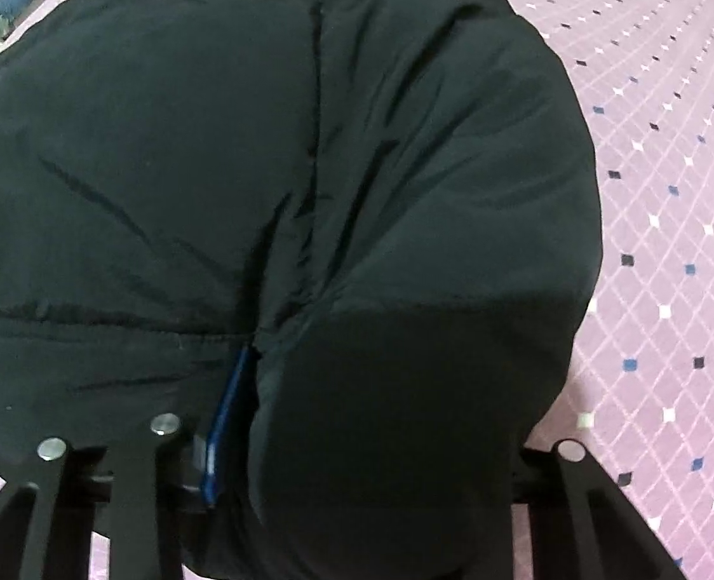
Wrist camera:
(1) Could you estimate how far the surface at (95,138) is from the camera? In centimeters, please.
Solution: That's 12.6 cm.
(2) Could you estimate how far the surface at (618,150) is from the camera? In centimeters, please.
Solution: That's 18.2 cm.
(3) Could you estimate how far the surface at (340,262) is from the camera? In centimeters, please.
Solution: That's 12.7 cm.
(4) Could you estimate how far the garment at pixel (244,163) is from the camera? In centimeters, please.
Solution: That's 13.0 cm.
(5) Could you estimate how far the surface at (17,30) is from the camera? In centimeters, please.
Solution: That's 40.3 cm.
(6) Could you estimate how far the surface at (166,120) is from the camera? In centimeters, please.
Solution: That's 12.9 cm.
